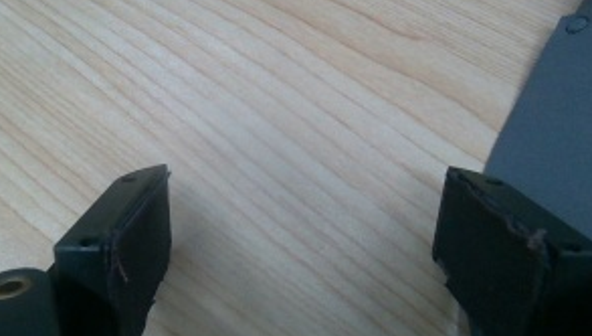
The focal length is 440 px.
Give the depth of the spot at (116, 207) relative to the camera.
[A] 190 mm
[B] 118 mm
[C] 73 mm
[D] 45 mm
C
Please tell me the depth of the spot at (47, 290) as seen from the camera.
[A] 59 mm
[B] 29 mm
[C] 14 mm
A
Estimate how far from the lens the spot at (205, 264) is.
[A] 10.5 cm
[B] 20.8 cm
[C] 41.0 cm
A
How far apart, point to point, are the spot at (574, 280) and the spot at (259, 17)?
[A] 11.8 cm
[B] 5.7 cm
A
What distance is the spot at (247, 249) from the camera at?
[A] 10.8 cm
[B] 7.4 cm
A
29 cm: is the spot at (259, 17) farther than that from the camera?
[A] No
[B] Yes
A
